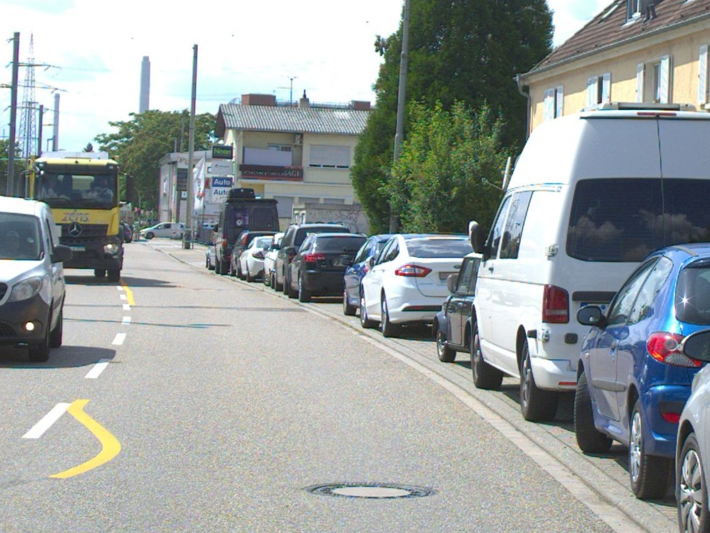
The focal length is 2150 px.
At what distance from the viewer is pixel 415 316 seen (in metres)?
29.6

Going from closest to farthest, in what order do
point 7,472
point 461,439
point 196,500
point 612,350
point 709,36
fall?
1. point 196,500
2. point 7,472
3. point 612,350
4. point 461,439
5. point 709,36

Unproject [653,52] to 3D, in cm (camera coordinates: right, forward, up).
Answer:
(759, 5462, 539)

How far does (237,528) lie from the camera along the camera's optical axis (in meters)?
10.7

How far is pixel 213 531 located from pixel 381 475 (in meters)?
2.79

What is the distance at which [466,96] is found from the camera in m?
77.9

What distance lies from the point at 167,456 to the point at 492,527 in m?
3.60

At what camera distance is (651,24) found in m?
57.0

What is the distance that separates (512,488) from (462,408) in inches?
215

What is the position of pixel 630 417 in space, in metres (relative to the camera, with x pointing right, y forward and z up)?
(1.70, 13.25, -0.92)

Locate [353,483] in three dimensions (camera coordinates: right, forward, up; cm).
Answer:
(-1, 1278, -128)

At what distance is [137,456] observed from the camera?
14.0 meters

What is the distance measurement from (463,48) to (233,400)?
6098 cm

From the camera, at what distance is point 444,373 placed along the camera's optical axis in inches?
878

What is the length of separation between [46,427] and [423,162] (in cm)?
5927

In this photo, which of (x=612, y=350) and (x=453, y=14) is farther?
(x=453, y=14)

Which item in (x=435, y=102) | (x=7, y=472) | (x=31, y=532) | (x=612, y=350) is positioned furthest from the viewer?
(x=435, y=102)

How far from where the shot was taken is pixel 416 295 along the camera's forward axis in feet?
97.1

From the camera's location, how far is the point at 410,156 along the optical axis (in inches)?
3093

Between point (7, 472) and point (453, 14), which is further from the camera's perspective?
point (453, 14)

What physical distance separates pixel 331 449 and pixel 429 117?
64.1 metres

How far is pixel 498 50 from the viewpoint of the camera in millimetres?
78649

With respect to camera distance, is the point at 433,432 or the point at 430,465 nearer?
the point at 430,465
